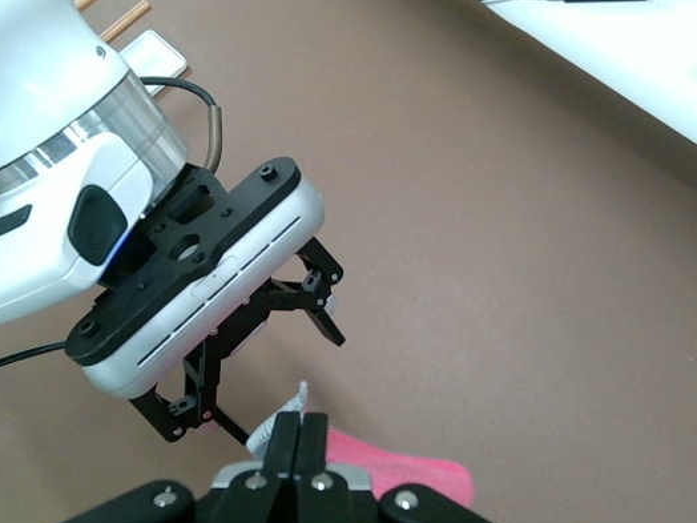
Looking at this photo, what's the depth of pixel (353, 248)?
Answer:
~618 millimeters
If you measured from the camera, would pixel (165, 101) or pixel (157, 248) be closer?
Answer:
Pixel (157, 248)
Which is closer to the camera if you compare pixel (142, 329) and pixel (479, 129)?
Answer:
Pixel (142, 329)
